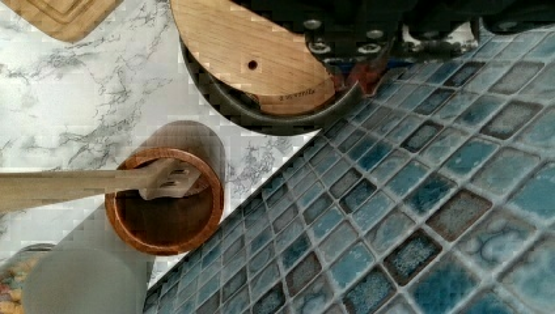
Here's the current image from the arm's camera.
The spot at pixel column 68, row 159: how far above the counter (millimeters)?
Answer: 0
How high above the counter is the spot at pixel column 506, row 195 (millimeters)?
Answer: 277
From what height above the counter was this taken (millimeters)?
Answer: 456
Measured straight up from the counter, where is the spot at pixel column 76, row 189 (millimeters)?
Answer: 216
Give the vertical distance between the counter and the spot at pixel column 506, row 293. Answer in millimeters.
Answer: 321
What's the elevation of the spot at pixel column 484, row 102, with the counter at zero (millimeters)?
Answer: 190
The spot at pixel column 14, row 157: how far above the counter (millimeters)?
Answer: 0
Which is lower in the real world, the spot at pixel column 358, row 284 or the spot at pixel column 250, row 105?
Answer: spot at pixel column 250, row 105
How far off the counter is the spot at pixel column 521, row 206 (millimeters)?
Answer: 290
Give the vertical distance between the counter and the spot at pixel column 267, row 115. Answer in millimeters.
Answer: 138
